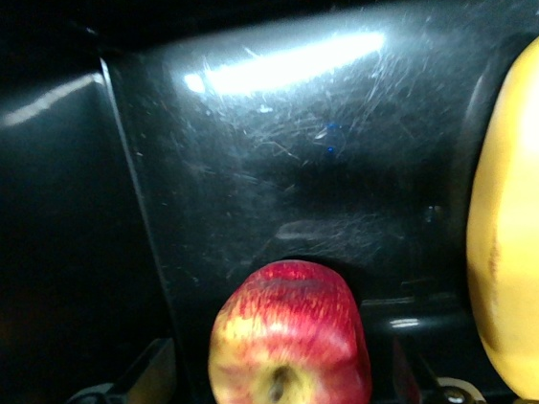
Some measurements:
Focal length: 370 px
<question>For a person standing opposite the camera and facing it, which side of the small red apple @ (290,348) is the banana @ (532,231) on from their point of view, right or left?</question>
<answer>Left</answer>
<question>To bring the banana @ (532,231) and the gripper together by moving only the banana @ (532,231), which way should it go in the camera view: right or left?</question>
<answer>Left</answer>
<question>Sweeping your gaze up the frame from its lower edge, which would you notice first, the small red apple @ (290,348) or the banana @ (532,231)?</question>
<answer>The small red apple</answer>
<question>Which has less clearance from the photo's top edge, the small red apple @ (290,348) or the banana @ (532,231)?</question>
<answer>The banana</answer>
